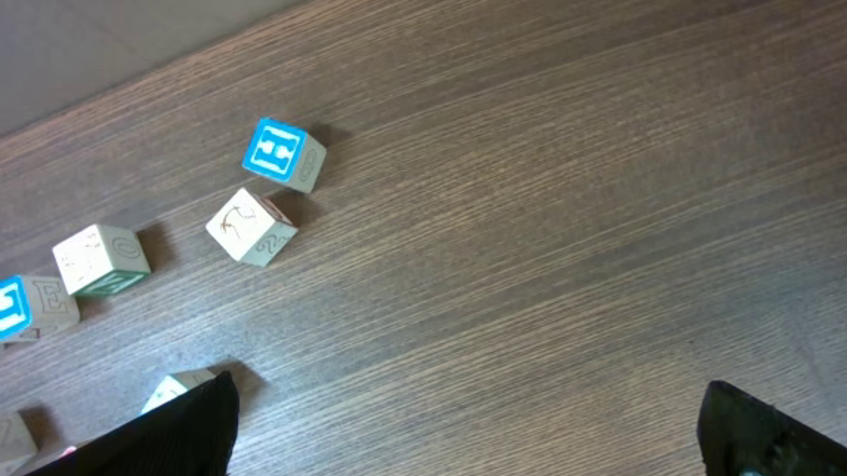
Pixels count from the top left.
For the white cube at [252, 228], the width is 37 mm.
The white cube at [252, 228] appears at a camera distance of 259 mm.
